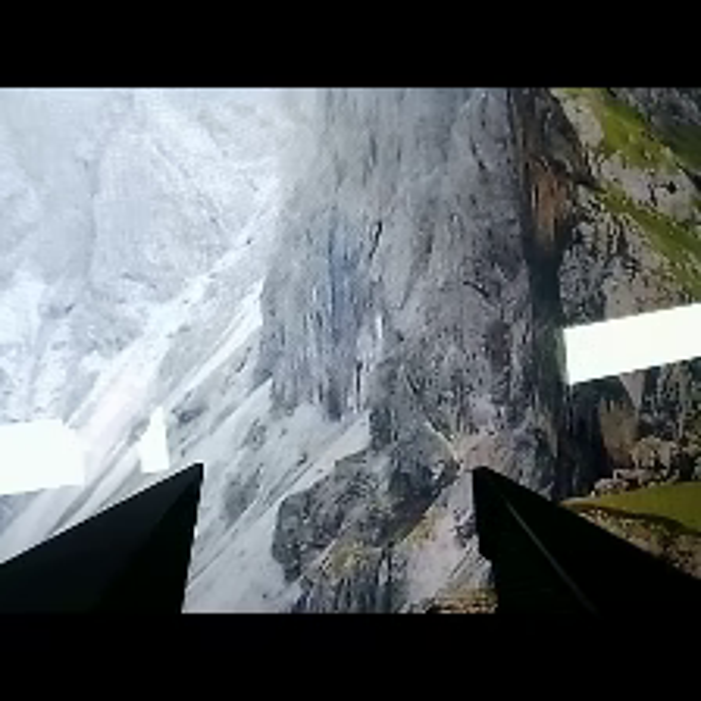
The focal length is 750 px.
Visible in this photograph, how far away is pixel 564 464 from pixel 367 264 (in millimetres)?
171

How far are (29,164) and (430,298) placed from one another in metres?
0.214

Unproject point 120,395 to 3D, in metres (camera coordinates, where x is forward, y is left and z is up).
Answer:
(0.382, 0.105, -0.017)

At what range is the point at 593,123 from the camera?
0.416 metres

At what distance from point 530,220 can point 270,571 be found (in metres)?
0.242

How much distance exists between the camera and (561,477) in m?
0.448

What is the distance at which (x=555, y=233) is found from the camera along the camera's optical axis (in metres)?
0.422

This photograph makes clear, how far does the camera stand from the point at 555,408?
1.444 feet

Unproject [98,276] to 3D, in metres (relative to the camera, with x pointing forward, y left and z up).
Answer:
(0.371, 0.113, 0.042)

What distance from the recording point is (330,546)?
0.422 metres

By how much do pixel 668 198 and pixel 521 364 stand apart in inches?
5.10

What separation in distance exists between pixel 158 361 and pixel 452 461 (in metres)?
0.174

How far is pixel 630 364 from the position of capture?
0.447 m

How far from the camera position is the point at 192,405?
1.285 feet

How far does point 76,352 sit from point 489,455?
23.5 cm

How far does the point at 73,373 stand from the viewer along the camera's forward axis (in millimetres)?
376

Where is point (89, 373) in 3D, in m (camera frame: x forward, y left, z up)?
(0.377, 0.119, -0.006)

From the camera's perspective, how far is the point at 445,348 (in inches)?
16.49
